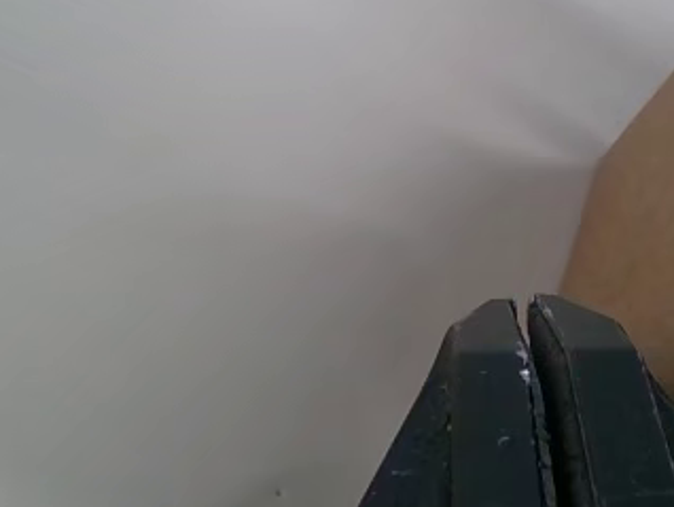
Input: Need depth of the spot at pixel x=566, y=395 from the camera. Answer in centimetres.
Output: 6.8 centimetres
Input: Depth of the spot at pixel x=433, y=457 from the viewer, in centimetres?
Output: 6.8 centimetres
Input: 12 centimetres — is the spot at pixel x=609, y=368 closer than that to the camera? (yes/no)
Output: yes
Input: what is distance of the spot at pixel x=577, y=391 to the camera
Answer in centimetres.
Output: 6.8 centimetres
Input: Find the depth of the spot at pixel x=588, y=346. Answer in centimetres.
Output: 7.1 centimetres
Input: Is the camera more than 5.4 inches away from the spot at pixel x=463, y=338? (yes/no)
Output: no
